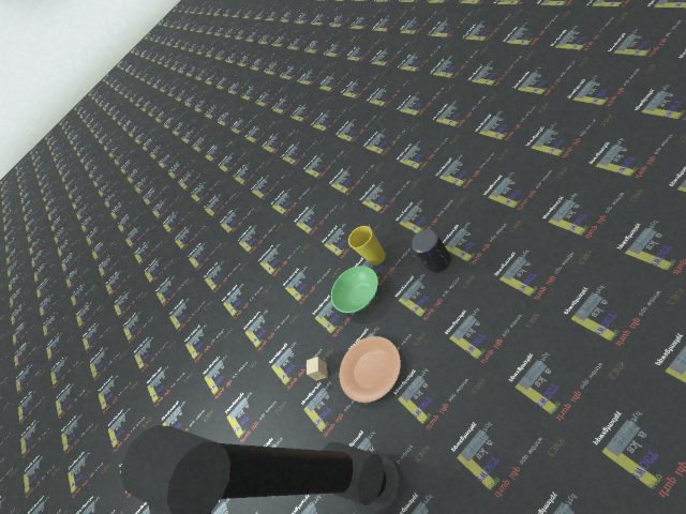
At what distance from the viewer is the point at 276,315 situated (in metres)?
1.49

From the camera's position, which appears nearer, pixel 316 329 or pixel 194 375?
pixel 316 329

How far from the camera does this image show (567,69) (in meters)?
1.42

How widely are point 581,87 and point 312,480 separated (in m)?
1.29

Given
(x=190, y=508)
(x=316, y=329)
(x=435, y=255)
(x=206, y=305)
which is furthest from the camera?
(x=206, y=305)

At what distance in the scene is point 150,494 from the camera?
56.5 cm

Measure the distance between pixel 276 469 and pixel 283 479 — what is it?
2.5cm

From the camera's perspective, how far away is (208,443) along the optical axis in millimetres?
594

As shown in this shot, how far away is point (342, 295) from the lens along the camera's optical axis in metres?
1.37

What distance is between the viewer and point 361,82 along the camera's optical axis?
2.00 meters

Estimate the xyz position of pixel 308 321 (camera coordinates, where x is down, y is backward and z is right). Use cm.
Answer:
(19.7, -140.3, -10.6)

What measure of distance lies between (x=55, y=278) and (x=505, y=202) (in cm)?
239.9

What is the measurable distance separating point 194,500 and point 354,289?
33.52 inches

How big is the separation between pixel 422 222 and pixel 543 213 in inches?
13.39

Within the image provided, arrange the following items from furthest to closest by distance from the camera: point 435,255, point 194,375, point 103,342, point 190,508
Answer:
point 103,342 > point 194,375 > point 435,255 > point 190,508

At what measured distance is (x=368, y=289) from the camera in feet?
4.41

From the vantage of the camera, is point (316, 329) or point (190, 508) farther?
point (316, 329)

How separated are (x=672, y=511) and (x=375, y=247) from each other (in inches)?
33.51

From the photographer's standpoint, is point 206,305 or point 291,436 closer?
point 291,436

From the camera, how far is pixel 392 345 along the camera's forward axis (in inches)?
46.78

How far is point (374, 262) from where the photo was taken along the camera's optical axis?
54.10 inches

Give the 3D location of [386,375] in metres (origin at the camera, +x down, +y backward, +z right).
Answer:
(0.299, -1.163, 0.109)

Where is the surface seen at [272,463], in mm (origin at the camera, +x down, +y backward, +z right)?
(321, -718, -109)
